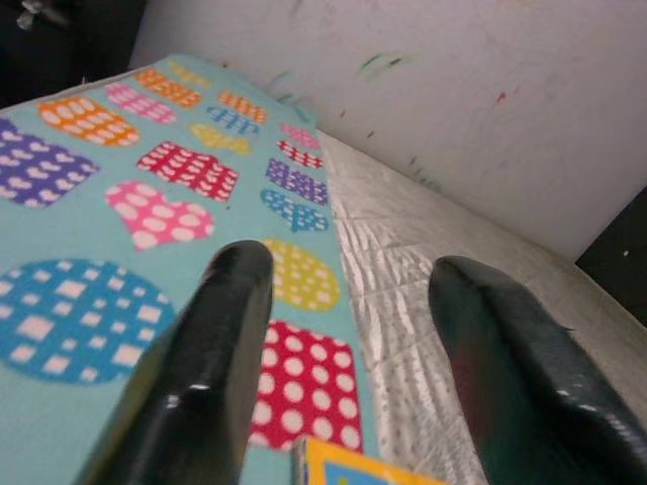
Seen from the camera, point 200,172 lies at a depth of 24.0 in.
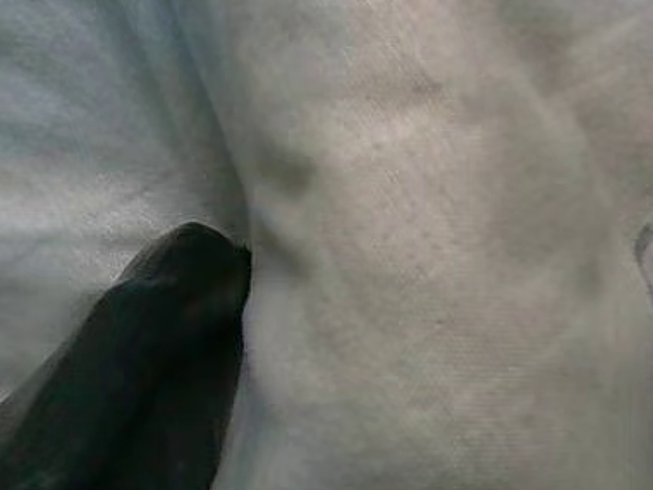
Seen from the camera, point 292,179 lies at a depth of 2.6 in.
